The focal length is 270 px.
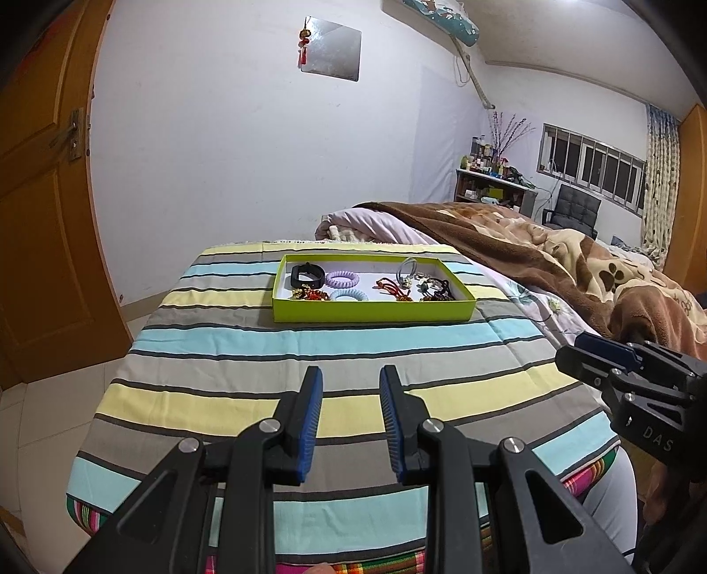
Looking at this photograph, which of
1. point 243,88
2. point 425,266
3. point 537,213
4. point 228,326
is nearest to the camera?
point 228,326

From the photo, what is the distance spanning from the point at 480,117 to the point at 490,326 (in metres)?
2.865

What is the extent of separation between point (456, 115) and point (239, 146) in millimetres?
1932

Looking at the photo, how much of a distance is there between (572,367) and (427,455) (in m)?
0.128

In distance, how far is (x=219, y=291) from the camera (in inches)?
15.31

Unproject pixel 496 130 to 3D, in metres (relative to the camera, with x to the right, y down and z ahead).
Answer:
(1.506, -1.785, 2.065)

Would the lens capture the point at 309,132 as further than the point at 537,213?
No

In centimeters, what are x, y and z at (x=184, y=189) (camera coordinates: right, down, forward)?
(-77.0, -53.4, 101.4)

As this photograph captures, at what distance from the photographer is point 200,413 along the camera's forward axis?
208 mm

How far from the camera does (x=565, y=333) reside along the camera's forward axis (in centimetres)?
46.3

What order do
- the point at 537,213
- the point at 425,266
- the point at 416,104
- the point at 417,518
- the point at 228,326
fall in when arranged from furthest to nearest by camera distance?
1. the point at 537,213
2. the point at 416,104
3. the point at 425,266
4. the point at 228,326
5. the point at 417,518

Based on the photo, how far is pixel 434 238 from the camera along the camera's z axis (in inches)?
31.17

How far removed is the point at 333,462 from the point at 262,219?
4.524ft

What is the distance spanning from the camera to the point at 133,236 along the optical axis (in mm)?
946

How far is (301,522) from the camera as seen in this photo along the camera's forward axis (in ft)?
0.461

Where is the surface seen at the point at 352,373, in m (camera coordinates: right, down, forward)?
(0.004, 0.073, 0.276)

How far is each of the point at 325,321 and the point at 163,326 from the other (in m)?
0.220

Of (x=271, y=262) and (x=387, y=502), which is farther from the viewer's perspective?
(x=271, y=262)

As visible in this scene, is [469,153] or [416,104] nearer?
[416,104]

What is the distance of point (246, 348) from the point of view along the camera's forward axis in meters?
0.291

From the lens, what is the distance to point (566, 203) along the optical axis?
1.730m

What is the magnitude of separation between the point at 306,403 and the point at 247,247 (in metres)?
0.527

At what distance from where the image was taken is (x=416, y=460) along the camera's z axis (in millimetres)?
70
